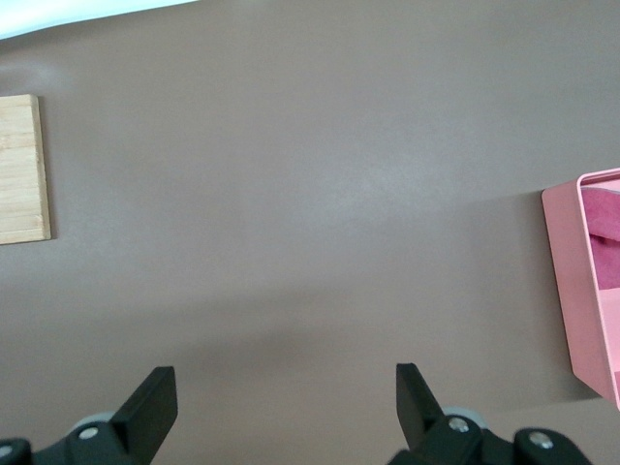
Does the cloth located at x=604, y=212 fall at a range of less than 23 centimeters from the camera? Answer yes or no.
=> No
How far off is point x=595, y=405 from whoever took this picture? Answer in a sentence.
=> It's about 58.1 centimeters away.
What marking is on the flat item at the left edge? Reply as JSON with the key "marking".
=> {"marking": "wood grain"}
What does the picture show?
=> Two black gripper fingers reach over a plain grey-beige surface, with a pale wooden board at the left edge and a pink container holding pink fabric at the right.
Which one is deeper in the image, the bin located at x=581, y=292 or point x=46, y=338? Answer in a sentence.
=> That would be point x=46, y=338.
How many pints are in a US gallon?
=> 8 pints
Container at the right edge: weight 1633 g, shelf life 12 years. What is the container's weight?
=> 1633 g
